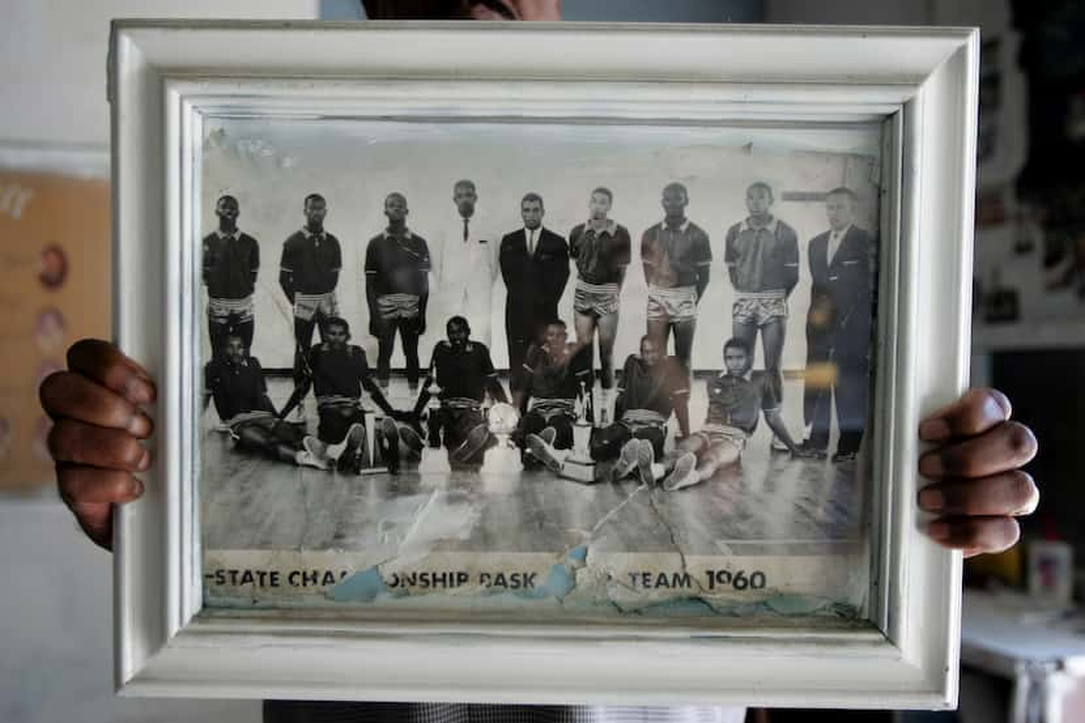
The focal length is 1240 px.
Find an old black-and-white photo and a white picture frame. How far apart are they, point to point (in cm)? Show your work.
Old black-and-white photo: at (539, 364), depth ≈ 54.1 cm
White picture frame: at (547, 86), depth ≈ 52.8 cm
Difference in the image plane ≈ 11.8 cm
Depth difference = 54.1 - 52.8 = 1.3 cm
Distance = √(difference in the image plane² + depth difference²) = √(11.8² + 1.3²) = 11.9 cm
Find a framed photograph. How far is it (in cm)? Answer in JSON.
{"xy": [541, 361], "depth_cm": 54.1}
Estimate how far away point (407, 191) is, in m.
0.538
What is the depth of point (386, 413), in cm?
54.1
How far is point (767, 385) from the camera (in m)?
0.542
